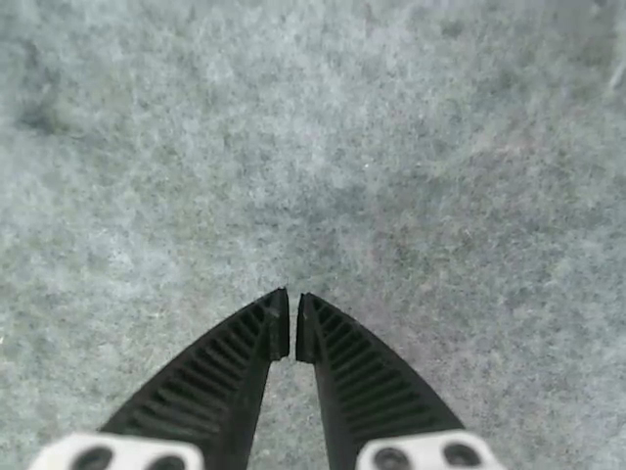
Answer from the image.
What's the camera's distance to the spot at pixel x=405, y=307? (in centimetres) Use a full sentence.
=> Along the camera's viewing axis, the spot at pixel x=405, y=307 is 13.9cm out.
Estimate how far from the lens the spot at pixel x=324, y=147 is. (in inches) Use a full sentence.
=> Relative to the camera, the spot at pixel x=324, y=147 sits at a depth of 5.1in.
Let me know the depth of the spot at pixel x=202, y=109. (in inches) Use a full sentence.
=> The spot at pixel x=202, y=109 is at a depth of 4.9in.
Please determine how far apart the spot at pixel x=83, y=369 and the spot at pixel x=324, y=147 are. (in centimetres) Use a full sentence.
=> In the real scene, the spot at pixel x=83, y=369 and the spot at pixel x=324, y=147 are separated by 10.3cm, point to point.
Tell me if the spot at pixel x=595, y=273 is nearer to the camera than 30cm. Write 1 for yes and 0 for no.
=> 1
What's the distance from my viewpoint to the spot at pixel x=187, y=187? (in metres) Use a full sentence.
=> In camera coordinates, the spot at pixel x=187, y=187 has a depth of 0.128m.
